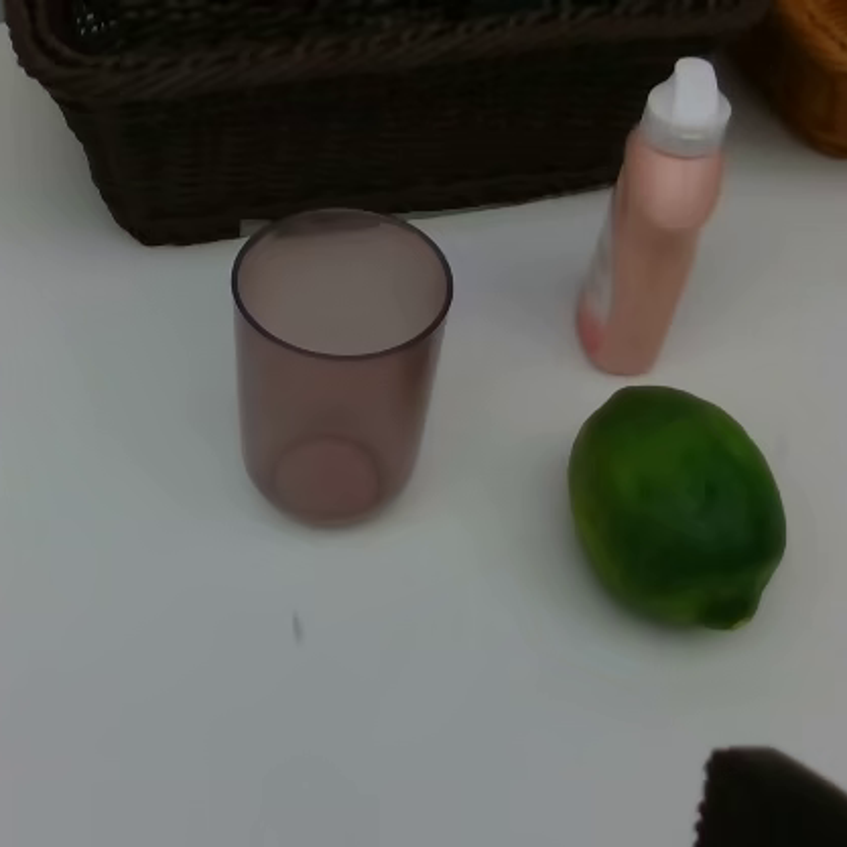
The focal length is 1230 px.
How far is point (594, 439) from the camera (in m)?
0.43
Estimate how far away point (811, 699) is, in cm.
41.8
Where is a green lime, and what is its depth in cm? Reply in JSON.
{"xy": [677, 510], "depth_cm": 40.3}
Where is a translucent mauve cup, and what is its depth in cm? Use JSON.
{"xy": [342, 366], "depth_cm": 39.1}
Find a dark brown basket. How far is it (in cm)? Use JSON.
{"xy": [413, 143], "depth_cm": 52.8}
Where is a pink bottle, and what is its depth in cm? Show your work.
Location: (655, 222)
Edge pixels: (610, 371), (705, 61)
Size in pixels = √((705 − 610)² + (371 − 61)²) = 324 px
Real size ≈ 12.7 cm
Depth = focal length × real size ÷ size in pixels = 1230 × 12.7 ÷ 324 = 48.2 cm
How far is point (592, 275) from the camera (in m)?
0.50
